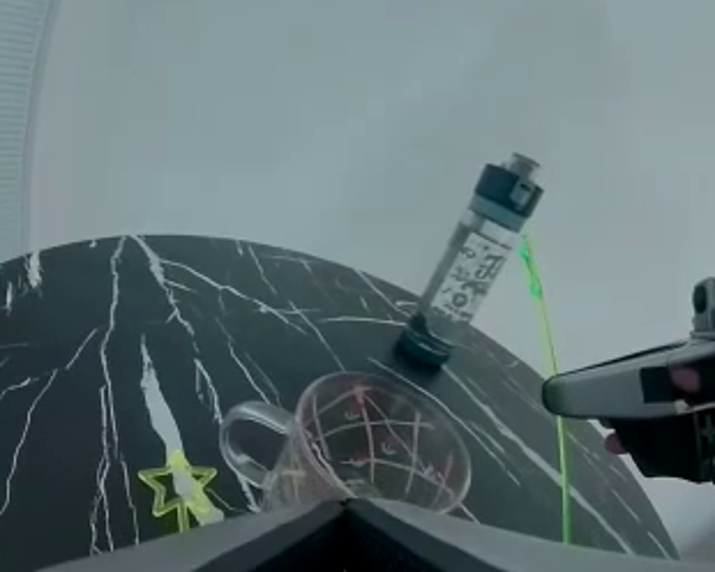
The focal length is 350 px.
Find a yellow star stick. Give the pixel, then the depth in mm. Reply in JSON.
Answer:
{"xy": [176, 487], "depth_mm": 168}

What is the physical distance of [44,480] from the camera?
0.13 metres

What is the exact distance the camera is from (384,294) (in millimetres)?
595

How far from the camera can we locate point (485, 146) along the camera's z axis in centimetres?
63.5

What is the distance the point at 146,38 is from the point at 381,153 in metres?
0.70

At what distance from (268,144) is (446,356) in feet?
1.93

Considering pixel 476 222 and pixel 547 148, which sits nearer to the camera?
pixel 476 222

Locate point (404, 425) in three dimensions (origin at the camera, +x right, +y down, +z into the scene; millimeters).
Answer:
(29, 84, 199)

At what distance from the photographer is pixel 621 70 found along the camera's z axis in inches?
20.53

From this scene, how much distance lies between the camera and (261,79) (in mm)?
698

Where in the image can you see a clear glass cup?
(372, 437)

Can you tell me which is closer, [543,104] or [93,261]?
[93,261]

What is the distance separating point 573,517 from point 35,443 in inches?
17.28

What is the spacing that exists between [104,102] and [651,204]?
132.3 centimetres

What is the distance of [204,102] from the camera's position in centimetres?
73.5

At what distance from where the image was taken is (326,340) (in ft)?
1.26

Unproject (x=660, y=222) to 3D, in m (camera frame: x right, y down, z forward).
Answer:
(0.584, -0.136, 0.557)

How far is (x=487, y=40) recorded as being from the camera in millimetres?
583

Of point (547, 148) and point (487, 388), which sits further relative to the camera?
point (547, 148)
